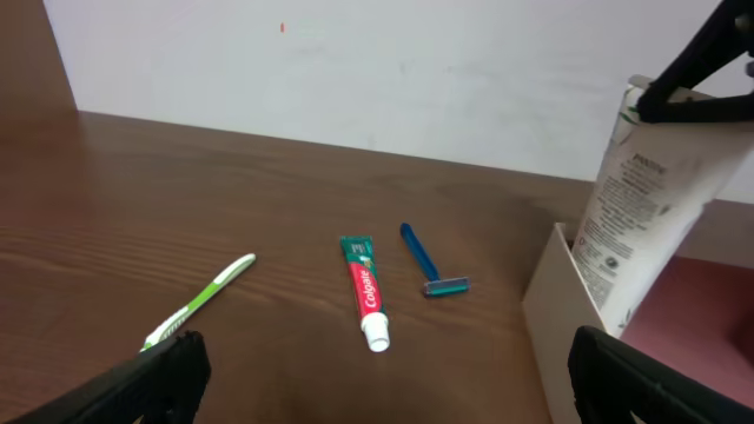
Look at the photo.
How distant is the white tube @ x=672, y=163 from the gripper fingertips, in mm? 209mm away.
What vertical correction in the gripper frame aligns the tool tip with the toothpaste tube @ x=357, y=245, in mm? Move the gripper 128mm down.
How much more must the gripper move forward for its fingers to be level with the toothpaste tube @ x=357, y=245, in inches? Still 10.4in.
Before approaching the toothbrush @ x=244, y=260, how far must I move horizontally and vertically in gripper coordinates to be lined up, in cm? Go 12.6cm to the left and 12.4cm down.
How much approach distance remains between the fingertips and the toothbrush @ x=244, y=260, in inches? About 9.0in, forward only.
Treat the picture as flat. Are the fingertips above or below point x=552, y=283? The fingertips appear below point x=552, y=283 in the picture.
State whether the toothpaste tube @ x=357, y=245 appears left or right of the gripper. My answer: left.
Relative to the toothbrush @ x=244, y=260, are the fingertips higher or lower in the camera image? In the camera image, the fingertips appear lower than the toothbrush @ x=244, y=260.
